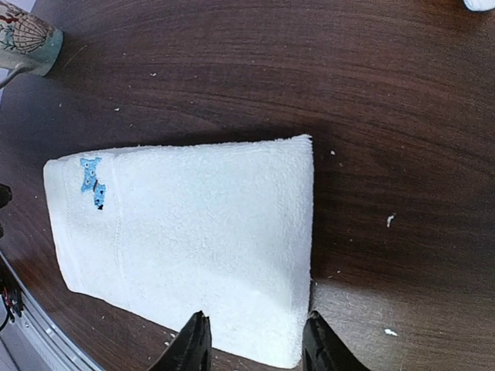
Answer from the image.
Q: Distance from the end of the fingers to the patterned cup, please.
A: 39 centimetres
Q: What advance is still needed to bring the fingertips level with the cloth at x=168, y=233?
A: 7 centimetres
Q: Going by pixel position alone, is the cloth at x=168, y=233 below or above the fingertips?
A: Above
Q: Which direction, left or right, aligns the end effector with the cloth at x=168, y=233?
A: Left
